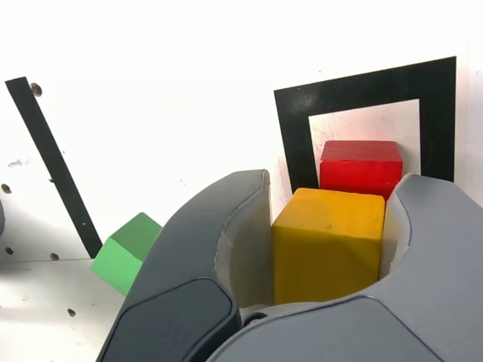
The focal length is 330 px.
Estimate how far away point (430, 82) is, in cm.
17.5
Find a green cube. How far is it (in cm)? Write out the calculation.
Location: (127, 252)
Edge pixels: (107, 283), (143, 213)
Size in pixels = √((143 − 107)² + (283 − 213)²) = 79 px
Real size ≈ 5.6 cm
Distance from the camera = focal length × real size ÷ size in pixels = 330 × 5.6 ÷ 79 = 23.4 cm
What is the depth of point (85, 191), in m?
0.26
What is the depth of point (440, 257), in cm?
7.0
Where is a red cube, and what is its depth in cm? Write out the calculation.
Location: (362, 166)
Edge pixels: (319, 170), (403, 170)
Size in pixels = 403 − 319 = 84 px
Real size ≈ 4.0 cm
Distance from the camera = focal length × real size ÷ size in pixels = 330 × 4.0 ÷ 84 = 15.7 cm
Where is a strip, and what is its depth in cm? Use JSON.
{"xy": [51, 161], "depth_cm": 25.3}
